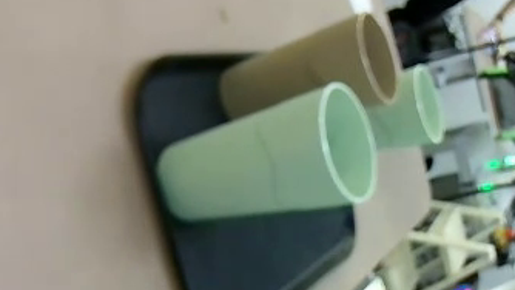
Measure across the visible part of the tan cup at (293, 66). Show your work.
Real size ≈ 16.9 cm
Edge pixels: (224, 73), (396, 57)
Size in the image = √((396 − 224)² + (73 − 57)²) = 173 px
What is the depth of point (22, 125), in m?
0.336
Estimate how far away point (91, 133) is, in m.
0.391
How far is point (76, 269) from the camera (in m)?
0.358
